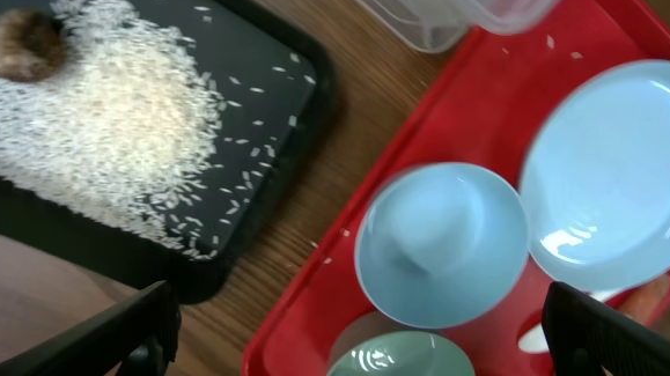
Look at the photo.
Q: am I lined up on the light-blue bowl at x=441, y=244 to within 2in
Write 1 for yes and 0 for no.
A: 0
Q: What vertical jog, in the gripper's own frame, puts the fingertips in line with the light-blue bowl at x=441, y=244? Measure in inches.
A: Shift 4.4in down.
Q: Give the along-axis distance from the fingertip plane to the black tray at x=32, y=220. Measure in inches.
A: Around 4.9in forward.
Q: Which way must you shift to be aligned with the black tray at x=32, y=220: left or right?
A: Left, as far as I can tell.
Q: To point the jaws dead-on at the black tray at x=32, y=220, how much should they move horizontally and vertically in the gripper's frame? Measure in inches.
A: Shift 8.2in left and 2.4in down.
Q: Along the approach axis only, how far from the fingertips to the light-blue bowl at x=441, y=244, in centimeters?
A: Still 17.0cm.
